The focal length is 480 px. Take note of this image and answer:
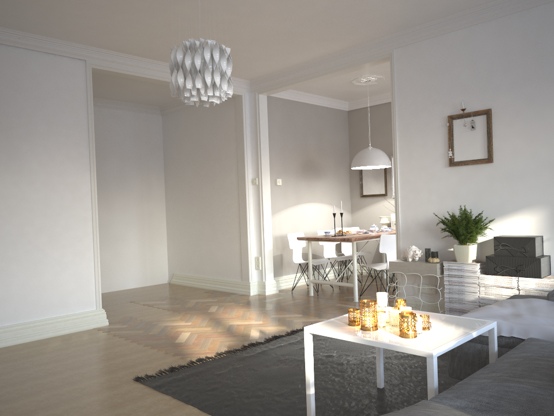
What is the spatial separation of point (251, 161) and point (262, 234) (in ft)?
3.20

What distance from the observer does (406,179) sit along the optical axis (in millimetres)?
4765

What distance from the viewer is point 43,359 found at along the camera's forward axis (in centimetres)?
379

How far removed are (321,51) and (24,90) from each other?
2956 mm

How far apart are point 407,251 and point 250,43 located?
2563 millimetres

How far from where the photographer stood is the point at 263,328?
4497 mm

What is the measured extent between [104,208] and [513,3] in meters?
5.62

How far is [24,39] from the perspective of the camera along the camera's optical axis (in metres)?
4.35

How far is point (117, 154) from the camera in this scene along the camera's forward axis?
23.4ft

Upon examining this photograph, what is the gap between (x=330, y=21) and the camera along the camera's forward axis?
14.2ft

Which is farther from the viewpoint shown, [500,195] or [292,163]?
[292,163]

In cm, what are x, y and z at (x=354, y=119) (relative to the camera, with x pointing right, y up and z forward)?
(126, 154, 776)

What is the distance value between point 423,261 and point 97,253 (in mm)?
3195

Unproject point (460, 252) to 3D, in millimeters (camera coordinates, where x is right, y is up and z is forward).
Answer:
(1584, -320, 4149)

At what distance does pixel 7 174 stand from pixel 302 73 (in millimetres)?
3299

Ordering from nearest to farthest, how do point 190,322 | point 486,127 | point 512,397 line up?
point 512,397, point 486,127, point 190,322

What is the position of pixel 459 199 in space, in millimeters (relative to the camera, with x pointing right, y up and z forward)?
(1672, 151, 4393)

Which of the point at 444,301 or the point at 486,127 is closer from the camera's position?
the point at 486,127

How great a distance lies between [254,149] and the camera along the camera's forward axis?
20.8 feet

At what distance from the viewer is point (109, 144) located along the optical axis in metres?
7.03

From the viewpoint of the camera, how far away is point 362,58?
5.07 metres

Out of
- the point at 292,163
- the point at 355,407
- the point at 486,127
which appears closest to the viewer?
the point at 355,407

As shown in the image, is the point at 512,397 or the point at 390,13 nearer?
the point at 512,397
